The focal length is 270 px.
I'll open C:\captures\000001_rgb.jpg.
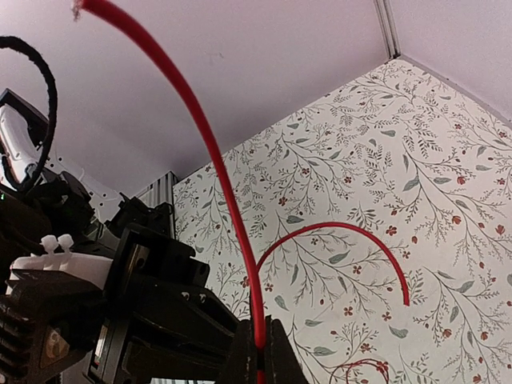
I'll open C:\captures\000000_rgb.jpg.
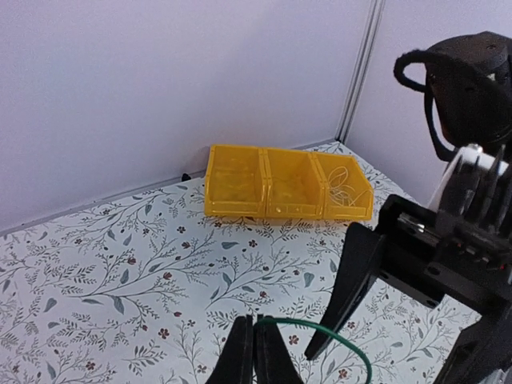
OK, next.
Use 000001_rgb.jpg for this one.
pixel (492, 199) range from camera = 31cm.
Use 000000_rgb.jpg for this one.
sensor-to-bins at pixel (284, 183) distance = 66cm.
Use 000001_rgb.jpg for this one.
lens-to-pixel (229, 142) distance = 74cm.
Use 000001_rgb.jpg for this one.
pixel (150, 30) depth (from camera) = 49cm.
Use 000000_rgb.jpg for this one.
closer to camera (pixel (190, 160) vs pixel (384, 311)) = Pixel (384, 311).
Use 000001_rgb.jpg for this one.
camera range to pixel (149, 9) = 46cm.
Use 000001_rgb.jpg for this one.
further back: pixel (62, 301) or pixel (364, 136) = Pixel (364, 136).
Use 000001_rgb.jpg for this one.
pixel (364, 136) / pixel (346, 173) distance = 10cm.
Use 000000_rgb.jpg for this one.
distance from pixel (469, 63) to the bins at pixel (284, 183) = 56cm.
